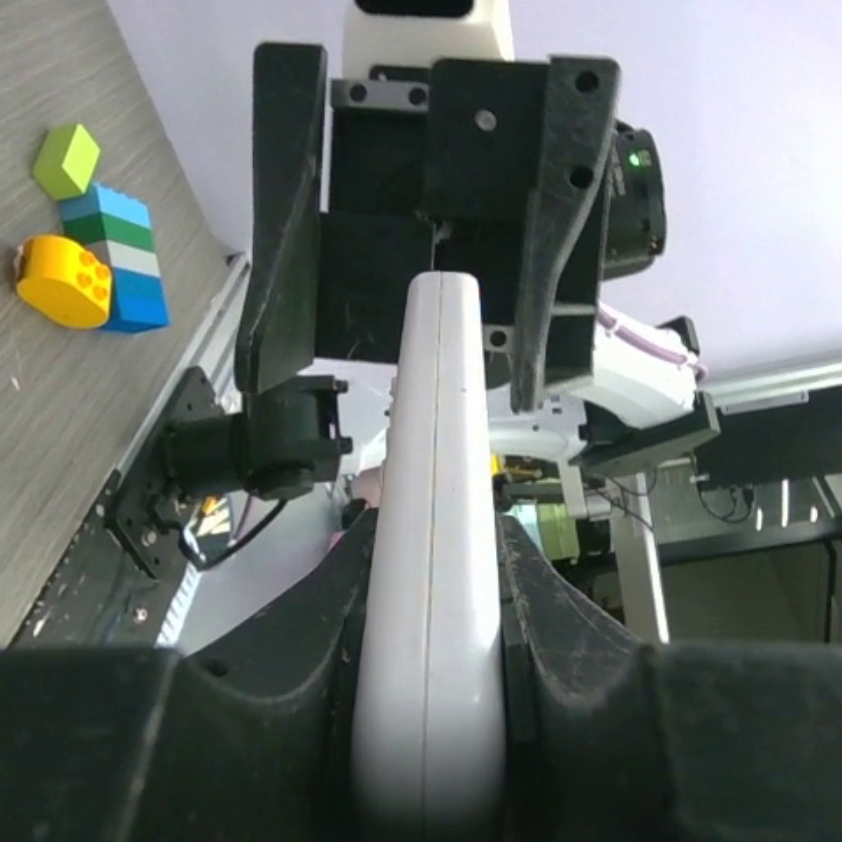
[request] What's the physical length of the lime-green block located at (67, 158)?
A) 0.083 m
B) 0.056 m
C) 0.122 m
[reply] B)
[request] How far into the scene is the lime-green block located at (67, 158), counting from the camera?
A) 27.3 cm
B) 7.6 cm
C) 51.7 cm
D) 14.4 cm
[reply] C)
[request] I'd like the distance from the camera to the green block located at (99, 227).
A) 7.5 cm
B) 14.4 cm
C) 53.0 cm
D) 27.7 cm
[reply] C)
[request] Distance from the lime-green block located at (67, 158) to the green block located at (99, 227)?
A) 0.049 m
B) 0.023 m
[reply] A)
